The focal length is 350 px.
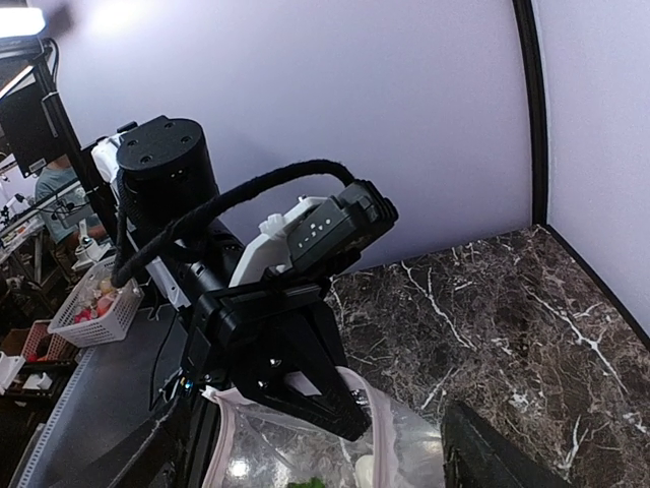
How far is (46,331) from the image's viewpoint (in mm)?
1142

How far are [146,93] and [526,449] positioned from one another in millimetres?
886

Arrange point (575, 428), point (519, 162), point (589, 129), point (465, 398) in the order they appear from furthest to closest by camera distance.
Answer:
point (519, 162), point (589, 129), point (465, 398), point (575, 428)

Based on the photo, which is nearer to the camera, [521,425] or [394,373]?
[521,425]

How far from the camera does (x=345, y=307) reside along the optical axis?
68.1 cm

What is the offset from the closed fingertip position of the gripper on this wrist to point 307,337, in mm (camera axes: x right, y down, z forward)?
(-5, -2, 91)

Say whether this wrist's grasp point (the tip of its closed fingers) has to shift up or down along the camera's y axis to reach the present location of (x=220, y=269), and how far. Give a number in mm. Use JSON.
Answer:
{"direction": "up", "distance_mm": 36}

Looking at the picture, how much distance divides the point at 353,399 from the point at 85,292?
945 mm

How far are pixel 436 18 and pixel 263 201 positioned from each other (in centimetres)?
51.9

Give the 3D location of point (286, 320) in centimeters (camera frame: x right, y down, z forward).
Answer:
(-1.6, 4.1, 18.5)

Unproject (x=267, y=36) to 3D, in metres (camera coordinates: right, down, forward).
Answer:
(-0.089, -0.387, 0.564)

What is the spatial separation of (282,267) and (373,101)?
1.767 feet

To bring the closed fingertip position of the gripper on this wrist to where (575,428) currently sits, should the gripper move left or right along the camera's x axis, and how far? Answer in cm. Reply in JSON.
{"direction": "right", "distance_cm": 34.1}

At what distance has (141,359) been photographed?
705 millimetres

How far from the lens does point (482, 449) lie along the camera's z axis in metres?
0.067

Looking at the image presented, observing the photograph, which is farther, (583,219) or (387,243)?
(387,243)

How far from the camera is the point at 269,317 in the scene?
7.10 inches

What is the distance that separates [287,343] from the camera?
179mm

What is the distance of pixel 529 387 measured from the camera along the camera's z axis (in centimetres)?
40.5

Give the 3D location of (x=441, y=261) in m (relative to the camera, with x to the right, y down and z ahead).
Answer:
(0.266, 0.036, 0.705)

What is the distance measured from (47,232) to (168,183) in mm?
3841

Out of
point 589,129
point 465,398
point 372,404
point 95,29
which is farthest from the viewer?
point 95,29

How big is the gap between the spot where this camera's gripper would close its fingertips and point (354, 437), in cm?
9.7

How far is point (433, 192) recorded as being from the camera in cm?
72.5

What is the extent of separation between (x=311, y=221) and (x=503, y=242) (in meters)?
0.668

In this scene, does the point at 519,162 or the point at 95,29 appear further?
the point at 519,162

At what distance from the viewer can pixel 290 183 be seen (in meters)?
0.716
